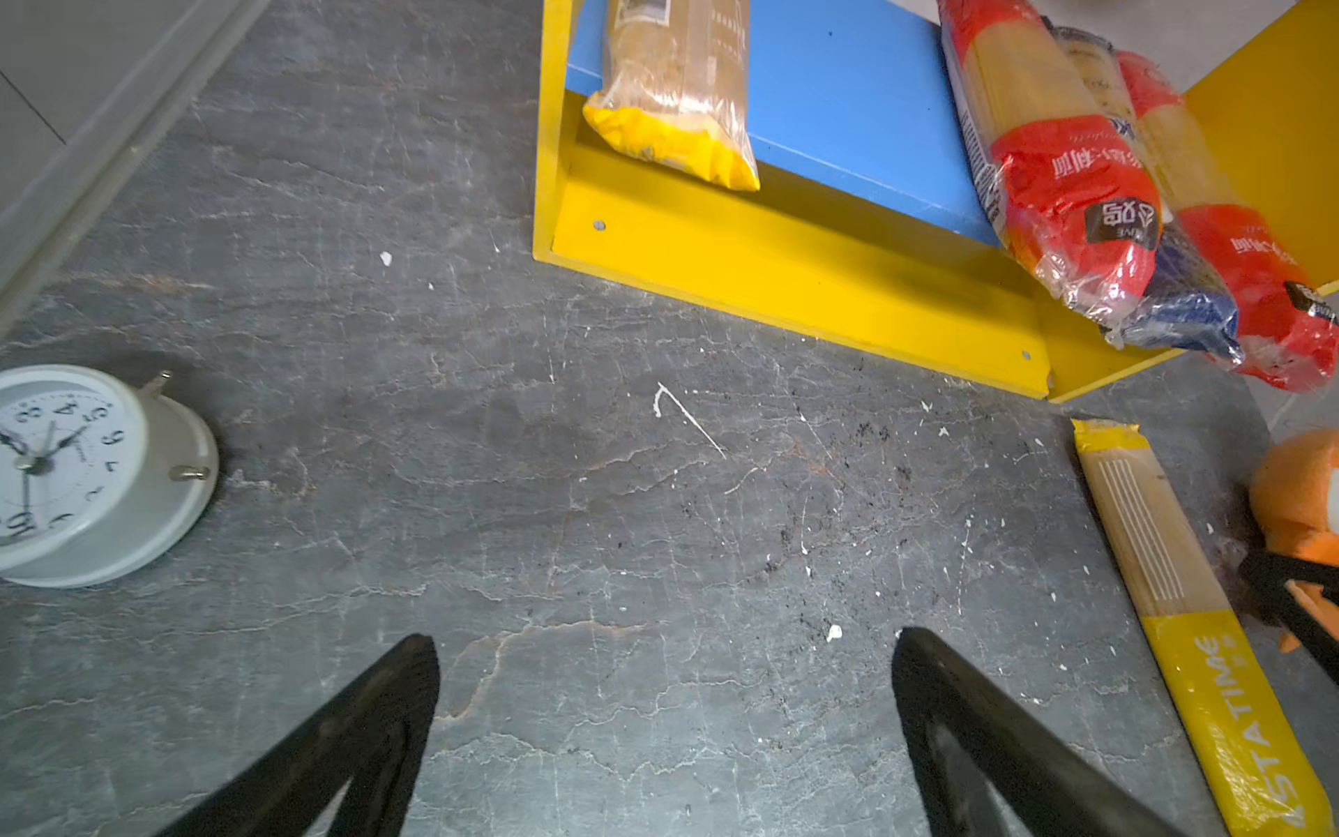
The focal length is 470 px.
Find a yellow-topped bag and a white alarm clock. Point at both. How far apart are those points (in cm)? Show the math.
Yellow-topped bag: at (667, 111), depth ≈ 19.2 cm
White alarm clock: at (141, 455), depth ≈ 19.9 cm
Gap in the image plane ≈ 26.0 cm
Depth gap = 19.9 − 19.2 = 0.7 cm
Straight-line distance = √(gap in the image plane² + depth gap²) = √(26.0² + 0.7²) = 26.0 cm
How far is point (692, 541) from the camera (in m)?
0.30
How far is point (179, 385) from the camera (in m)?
0.25
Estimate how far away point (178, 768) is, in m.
0.20
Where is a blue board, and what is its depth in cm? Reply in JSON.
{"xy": [853, 120], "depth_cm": 28.3}
